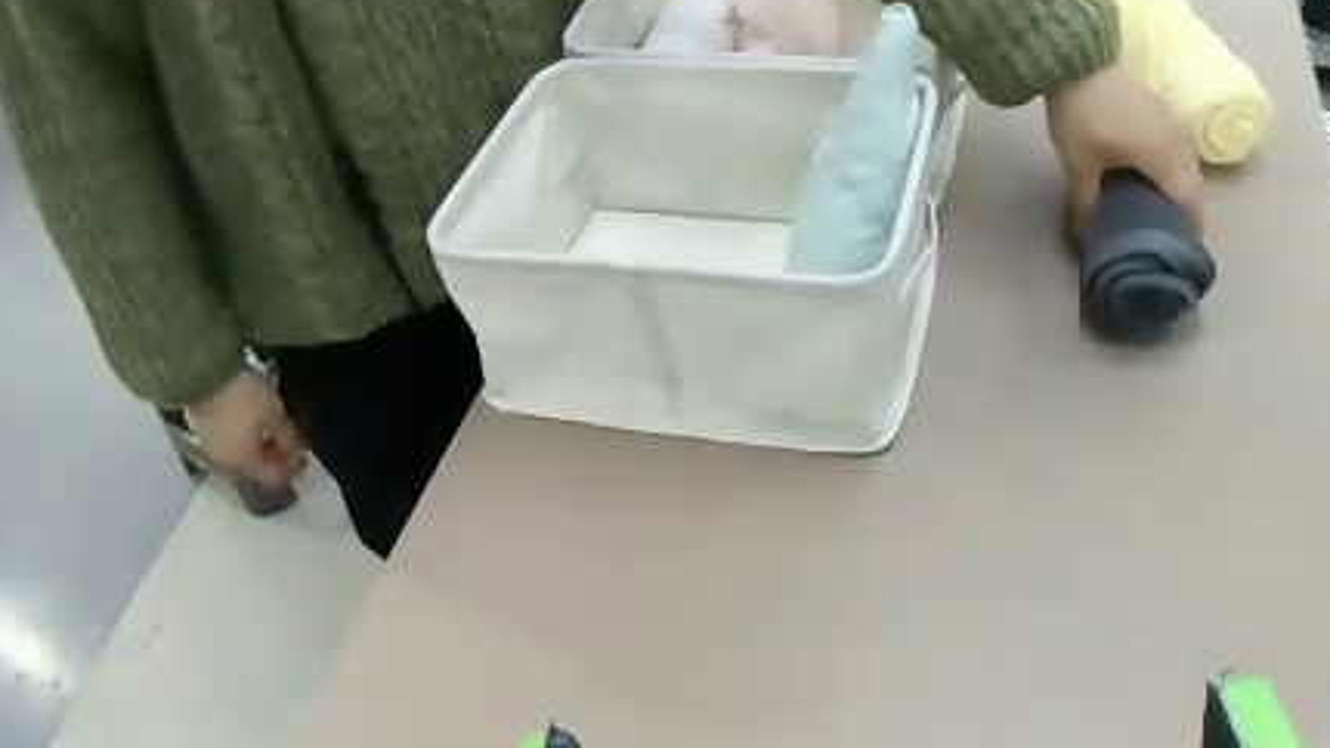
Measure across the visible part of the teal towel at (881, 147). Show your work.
Physical size: about 5.6 cm
Edges: (824, 131), (914, 156)
Size in pixels = sqrt((914 - 824)^2 + (156 - 131)^2) = 93 px
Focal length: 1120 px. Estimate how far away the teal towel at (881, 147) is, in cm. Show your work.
Distance from the camera = focal length * physical size / size in pixels = 1120 * 5.6 / 93 = 67.4 cm
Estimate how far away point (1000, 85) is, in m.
0.712
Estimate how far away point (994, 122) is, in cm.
90.2
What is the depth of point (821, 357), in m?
0.623
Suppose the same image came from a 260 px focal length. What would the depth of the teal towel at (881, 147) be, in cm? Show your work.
Distance from the camera = focal length * physical size / size in pixels = 260 * 5.6 / 93 = 15.7 cm
